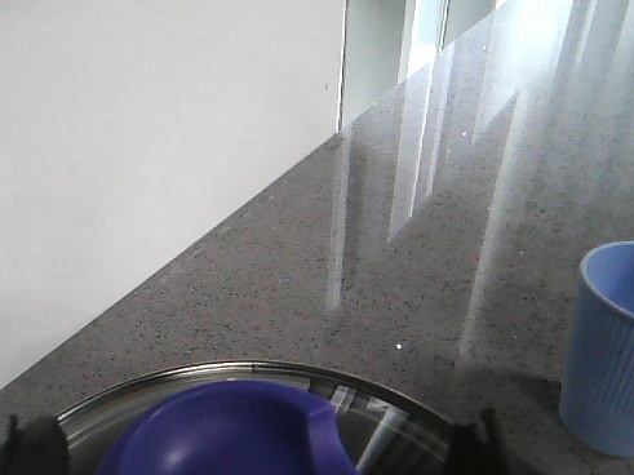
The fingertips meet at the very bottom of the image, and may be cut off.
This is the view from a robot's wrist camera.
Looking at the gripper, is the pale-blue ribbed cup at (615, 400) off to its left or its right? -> right
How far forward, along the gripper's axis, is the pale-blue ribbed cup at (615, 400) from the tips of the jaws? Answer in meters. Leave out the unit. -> 0.205
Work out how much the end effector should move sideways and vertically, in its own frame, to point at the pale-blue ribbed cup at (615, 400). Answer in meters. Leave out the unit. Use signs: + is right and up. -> (0.197, -0.110)
